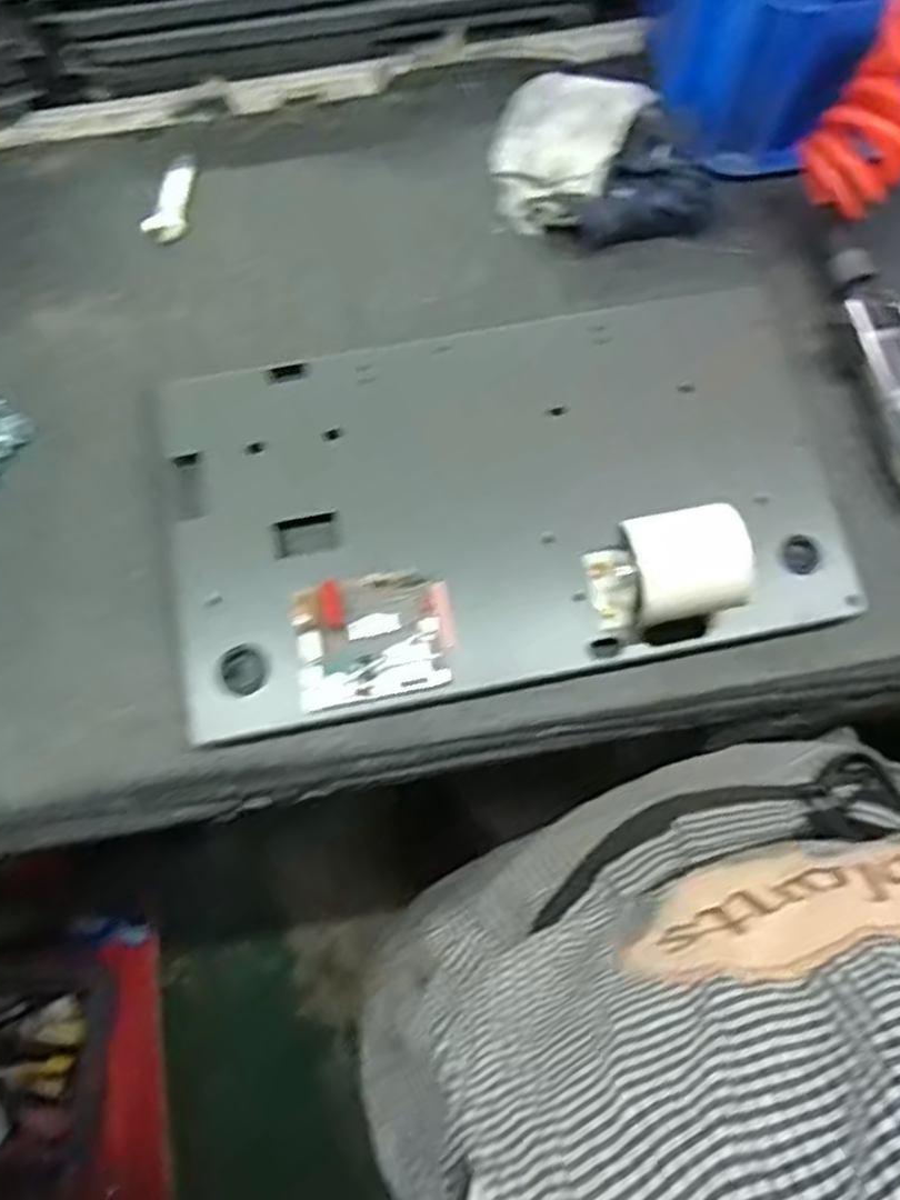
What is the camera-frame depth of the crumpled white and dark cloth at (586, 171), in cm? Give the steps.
Edges: (490, 174), (708, 175)
Real span parallel to the image plane ~ 15.8 cm
Span in pixels = sqrt((708 - 490)**2 + (175 - 174)**2) = 218 px
Focal length ~ 870 px
Depth = focal length * real span / span in pixels = 870 * 15.8 / 218 = 63.1 cm
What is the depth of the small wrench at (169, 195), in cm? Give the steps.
Edges: (194, 161), (154, 242)
Real span parallel to the image plane ~ 6.6 cm
Span in pixels = sqrt((194 - 154)**2 + (242 - 161)**2) = 90 px
Depth = focal length * real span / span in pixels = 870 * 6.6 / 90 = 63.8 cm
